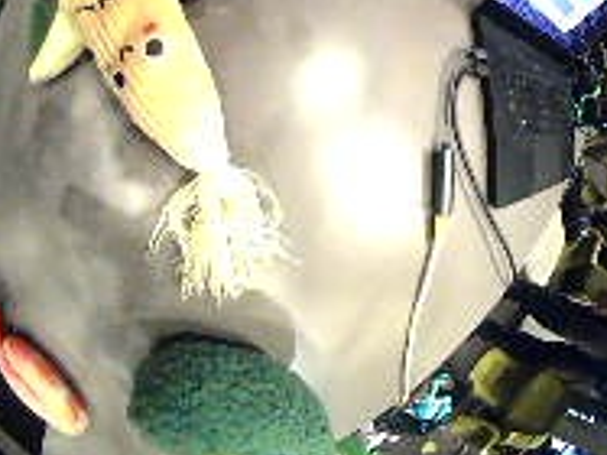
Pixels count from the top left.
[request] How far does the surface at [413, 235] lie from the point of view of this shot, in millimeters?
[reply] The depth is 222 millimeters.
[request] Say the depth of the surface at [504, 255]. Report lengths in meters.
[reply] It's about 0.284 meters away.
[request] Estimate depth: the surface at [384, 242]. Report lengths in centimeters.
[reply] Its depth is about 21.4 centimeters.
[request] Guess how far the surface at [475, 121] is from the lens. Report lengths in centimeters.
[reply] I'd estimate 21.5 centimeters.
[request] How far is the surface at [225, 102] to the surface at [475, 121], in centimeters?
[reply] I'd say 26.1 centimeters.
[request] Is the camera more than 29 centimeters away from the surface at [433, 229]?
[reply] No.
